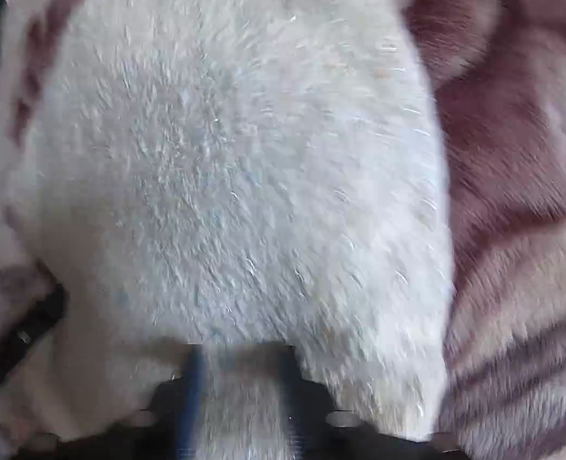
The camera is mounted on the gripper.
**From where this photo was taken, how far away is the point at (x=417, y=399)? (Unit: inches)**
4.1

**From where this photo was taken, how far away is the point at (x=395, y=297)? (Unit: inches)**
4.1

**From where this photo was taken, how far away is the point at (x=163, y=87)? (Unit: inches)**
4.4

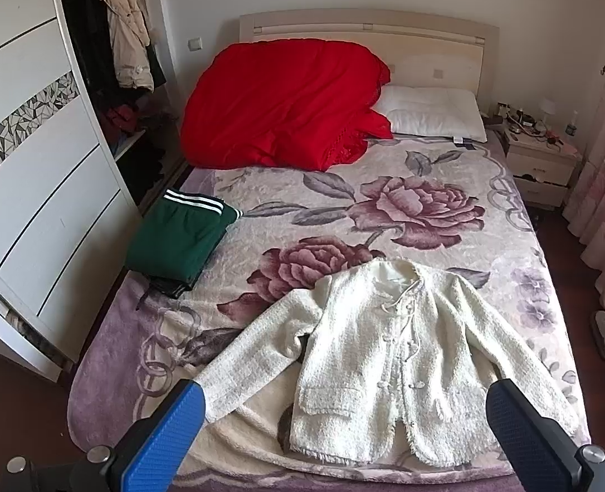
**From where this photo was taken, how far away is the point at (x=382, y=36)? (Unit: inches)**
58.7

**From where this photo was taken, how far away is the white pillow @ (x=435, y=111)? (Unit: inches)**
58.6

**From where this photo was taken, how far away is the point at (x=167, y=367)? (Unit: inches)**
32.0

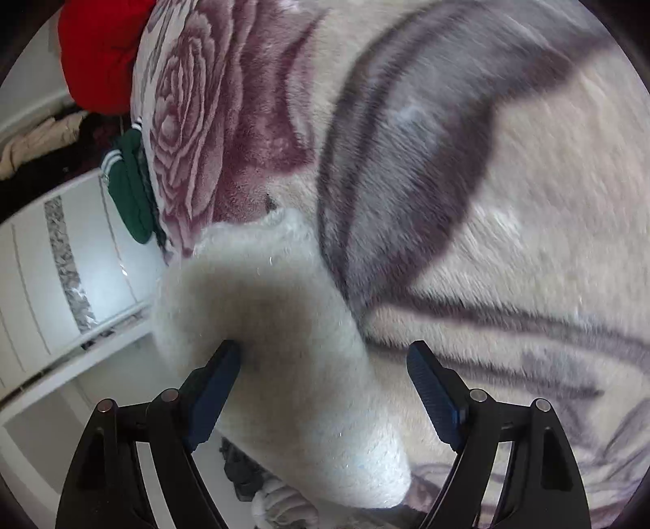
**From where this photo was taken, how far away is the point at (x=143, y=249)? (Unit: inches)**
46.2

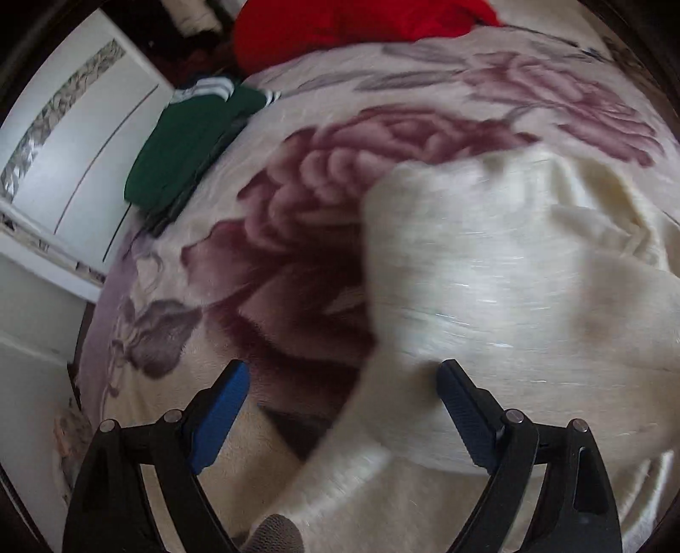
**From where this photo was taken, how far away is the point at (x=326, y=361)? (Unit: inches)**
8.3

